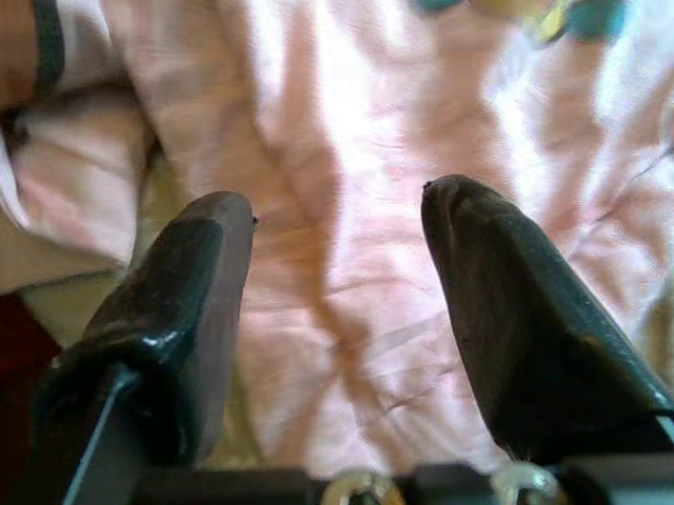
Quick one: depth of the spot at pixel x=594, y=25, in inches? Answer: Approx. 10.1 in.
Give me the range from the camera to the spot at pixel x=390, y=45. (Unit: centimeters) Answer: Approx. 24.3 cm.
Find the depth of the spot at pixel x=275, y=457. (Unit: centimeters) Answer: Approx. 17.9 cm.
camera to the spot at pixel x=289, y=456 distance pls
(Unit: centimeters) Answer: Approx. 17.5 cm.
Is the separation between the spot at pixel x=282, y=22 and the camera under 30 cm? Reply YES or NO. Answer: YES.
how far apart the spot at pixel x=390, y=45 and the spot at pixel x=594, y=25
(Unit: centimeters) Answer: Approx. 13.0 cm.
